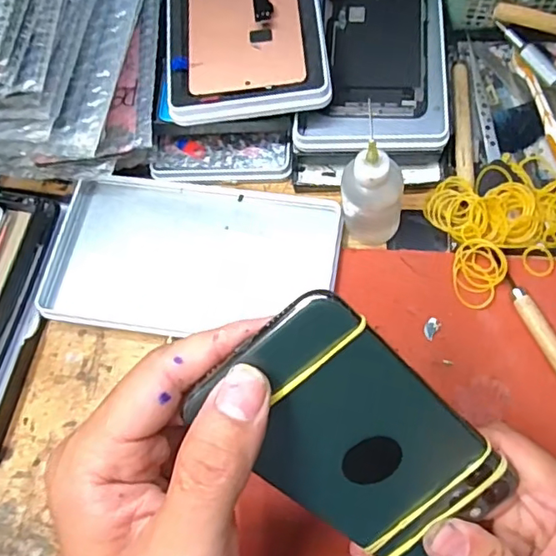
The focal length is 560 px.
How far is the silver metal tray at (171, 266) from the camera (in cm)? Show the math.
Edges: (53, 247), (335, 278)
Actual size ~ 18.8 cm
Apparent size = sqrt((335 - 53)**2 + (278 - 247)**2) = 284 px
Distance from the camera = focal length * actual size / apparent size = 560 * 18.8 / 284 = 37.1 cm
